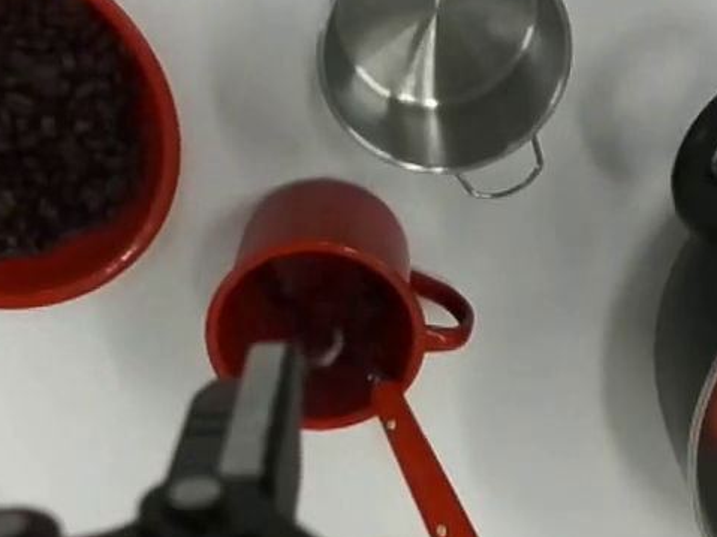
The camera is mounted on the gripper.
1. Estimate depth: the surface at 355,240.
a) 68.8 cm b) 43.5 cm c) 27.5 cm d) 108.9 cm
b) 43.5 cm
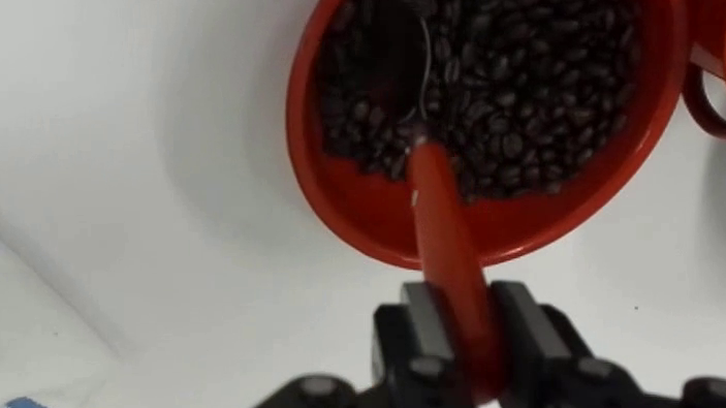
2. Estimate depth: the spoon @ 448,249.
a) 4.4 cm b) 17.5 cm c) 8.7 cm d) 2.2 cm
b) 17.5 cm
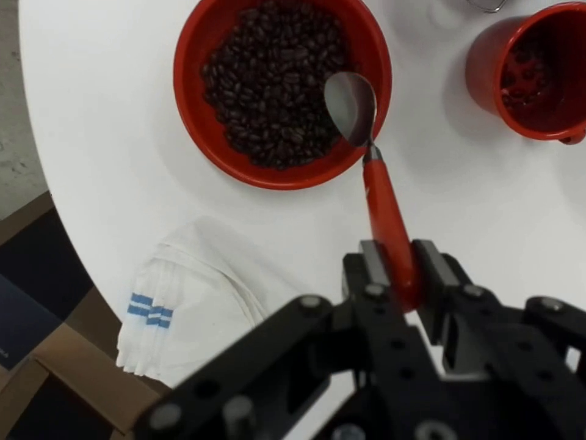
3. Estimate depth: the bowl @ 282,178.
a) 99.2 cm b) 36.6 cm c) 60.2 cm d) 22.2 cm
b) 36.6 cm
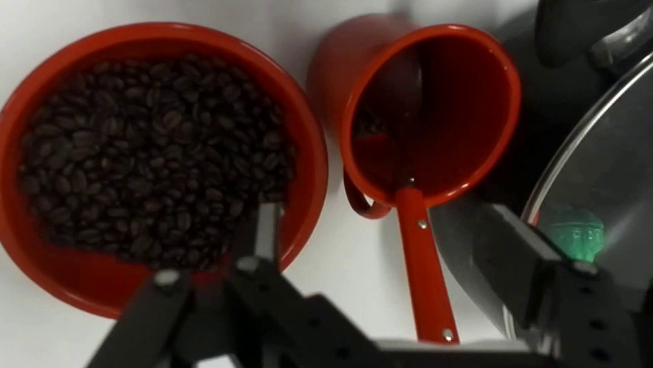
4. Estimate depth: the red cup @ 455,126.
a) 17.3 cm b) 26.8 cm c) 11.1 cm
b) 26.8 cm
